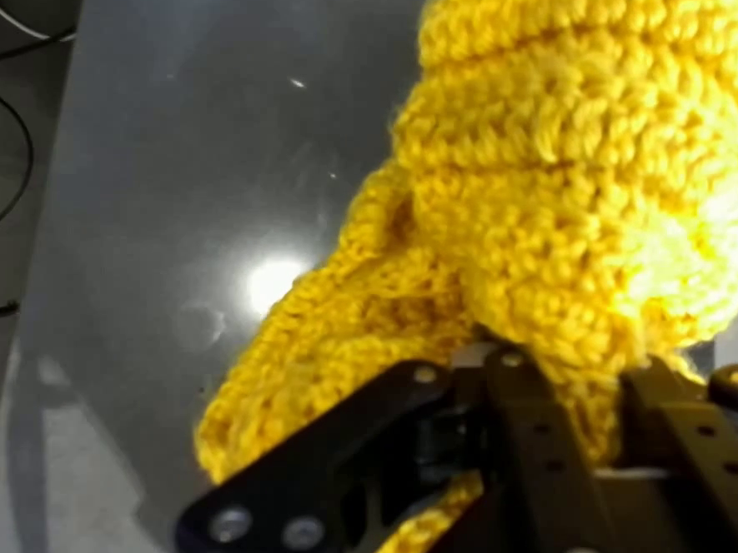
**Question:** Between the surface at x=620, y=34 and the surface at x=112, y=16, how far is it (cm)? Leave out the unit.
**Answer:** 15

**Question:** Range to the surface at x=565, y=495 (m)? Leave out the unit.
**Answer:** 0.08

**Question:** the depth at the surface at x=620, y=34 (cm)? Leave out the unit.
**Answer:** 12

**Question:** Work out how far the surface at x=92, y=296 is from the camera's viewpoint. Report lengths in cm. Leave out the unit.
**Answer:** 21

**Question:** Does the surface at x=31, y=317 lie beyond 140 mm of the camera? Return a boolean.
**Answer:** True

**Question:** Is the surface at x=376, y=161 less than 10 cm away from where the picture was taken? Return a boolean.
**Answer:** False

